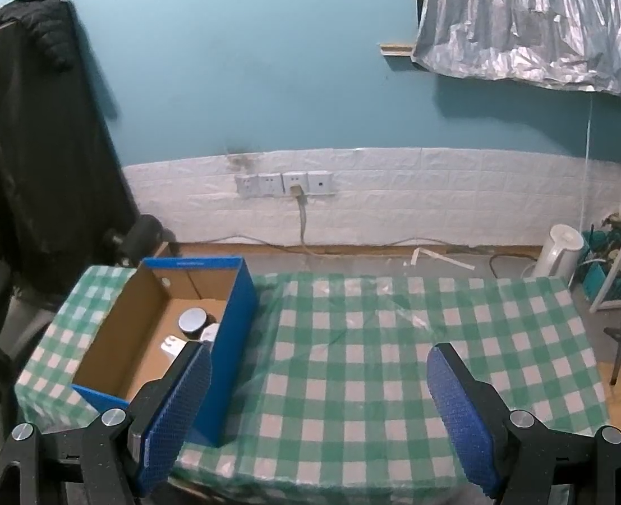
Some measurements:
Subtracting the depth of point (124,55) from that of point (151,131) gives 19.4 cm.
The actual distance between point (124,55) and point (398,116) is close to 95.0 cm.
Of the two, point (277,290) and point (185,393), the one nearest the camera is point (185,393).
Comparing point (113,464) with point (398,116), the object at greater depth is point (398,116).
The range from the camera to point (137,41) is 89.6 cm.
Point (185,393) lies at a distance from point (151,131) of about 127.3 cm.
